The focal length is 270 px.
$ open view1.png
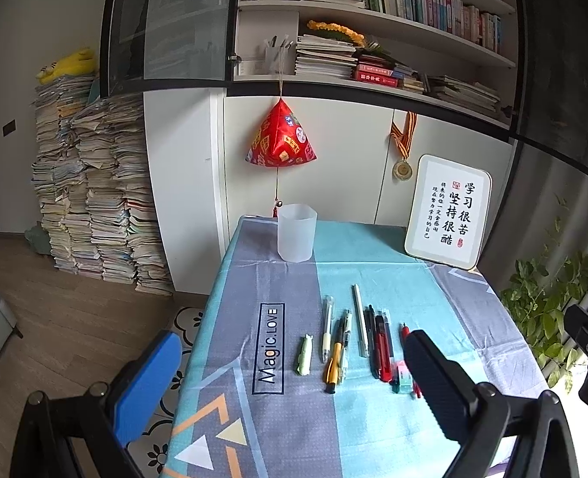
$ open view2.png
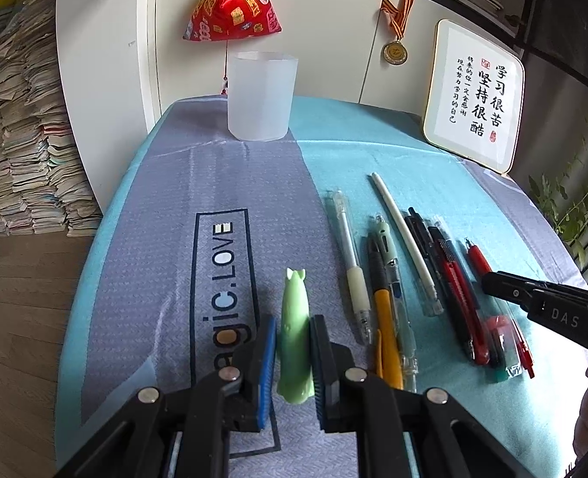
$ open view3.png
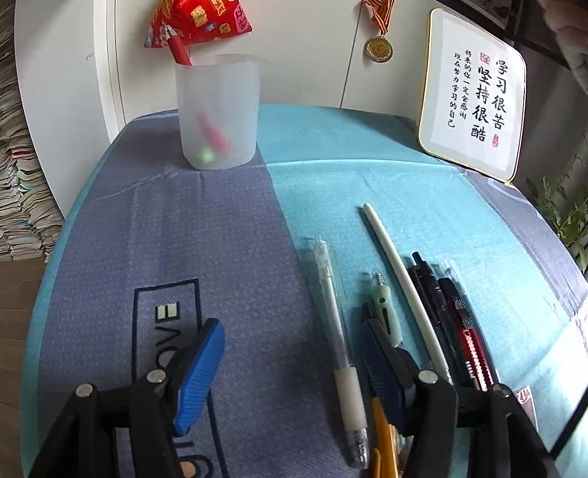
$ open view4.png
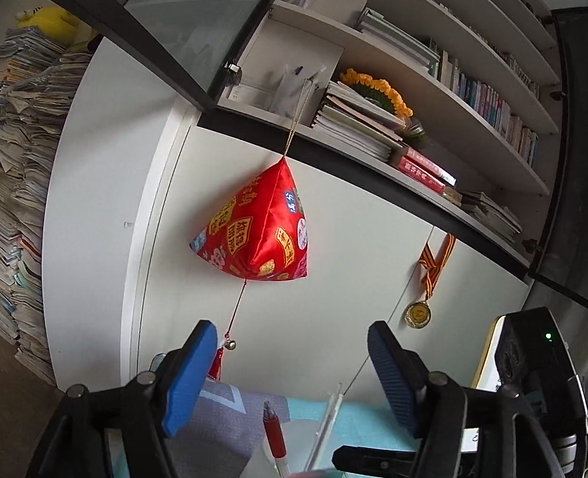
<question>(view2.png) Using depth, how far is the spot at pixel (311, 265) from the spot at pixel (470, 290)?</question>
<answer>Approximately 123 millimetres.</answer>
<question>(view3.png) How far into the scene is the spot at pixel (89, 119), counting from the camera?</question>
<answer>Approximately 401 millimetres.</answer>
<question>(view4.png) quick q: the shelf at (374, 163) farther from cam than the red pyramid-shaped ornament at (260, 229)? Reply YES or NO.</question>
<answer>YES.</answer>
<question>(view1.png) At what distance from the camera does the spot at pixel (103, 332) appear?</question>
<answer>Approximately 889 millimetres.</answer>
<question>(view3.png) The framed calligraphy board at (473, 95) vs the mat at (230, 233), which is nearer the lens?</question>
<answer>The mat.</answer>
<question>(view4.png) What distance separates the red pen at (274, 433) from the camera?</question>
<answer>Approximately 144 millimetres.</answer>
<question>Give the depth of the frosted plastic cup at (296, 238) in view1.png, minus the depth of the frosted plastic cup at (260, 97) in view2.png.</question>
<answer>254 millimetres.</answer>
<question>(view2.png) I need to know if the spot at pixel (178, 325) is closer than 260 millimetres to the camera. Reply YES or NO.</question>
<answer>YES.</answer>
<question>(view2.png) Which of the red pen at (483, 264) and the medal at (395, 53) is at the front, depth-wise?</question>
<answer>The red pen.</answer>
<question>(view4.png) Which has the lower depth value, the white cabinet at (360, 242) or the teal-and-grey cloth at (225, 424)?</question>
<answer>The teal-and-grey cloth.</answer>
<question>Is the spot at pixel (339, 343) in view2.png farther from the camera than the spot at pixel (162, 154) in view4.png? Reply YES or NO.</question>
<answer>NO.</answer>
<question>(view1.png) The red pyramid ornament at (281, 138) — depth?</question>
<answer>Approximately 649 millimetres.</answer>
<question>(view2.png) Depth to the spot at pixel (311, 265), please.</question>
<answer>Approximately 172 millimetres.</answer>
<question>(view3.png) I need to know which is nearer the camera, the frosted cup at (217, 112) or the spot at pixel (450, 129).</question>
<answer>The frosted cup at (217, 112).</answer>
